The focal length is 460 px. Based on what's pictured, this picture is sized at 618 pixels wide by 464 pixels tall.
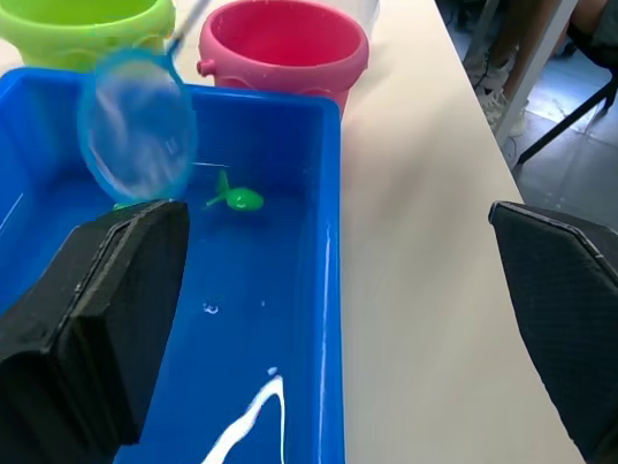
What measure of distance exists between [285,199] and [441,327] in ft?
0.410

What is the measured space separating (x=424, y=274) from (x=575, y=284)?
0.692 ft

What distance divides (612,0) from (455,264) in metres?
1.150

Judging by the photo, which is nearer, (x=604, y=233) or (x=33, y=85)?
(x=604, y=233)

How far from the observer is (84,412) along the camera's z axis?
2.38 inches

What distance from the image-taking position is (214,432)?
19.5 cm

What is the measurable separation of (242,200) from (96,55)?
118 mm

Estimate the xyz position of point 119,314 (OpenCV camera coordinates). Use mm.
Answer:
(-26, 11, 61)

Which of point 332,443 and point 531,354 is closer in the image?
point 531,354

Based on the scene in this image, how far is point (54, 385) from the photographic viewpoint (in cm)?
5.6

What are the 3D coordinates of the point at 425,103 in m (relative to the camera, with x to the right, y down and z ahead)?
(0.110, -0.122, 0.431)

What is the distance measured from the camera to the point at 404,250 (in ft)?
0.957

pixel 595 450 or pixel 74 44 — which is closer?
pixel 595 450

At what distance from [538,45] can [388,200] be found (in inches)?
39.41

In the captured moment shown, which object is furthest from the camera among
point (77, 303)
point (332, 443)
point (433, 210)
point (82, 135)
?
point (433, 210)

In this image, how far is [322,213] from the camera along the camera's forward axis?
215 millimetres

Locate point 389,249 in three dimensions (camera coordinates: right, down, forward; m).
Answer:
(0.051, 0.011, 0.289)

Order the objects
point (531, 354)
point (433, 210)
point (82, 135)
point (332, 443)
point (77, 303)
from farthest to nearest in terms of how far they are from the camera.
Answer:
point (433, 210), point (82, 135), point (332, 443), point (531, 354), point (77, 303)

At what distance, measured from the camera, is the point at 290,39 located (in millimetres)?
338

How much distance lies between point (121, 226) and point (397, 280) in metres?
0.217

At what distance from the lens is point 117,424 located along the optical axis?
6.7 centimetres

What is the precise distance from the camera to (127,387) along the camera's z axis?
0.064 m

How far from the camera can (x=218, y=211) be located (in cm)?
28.3
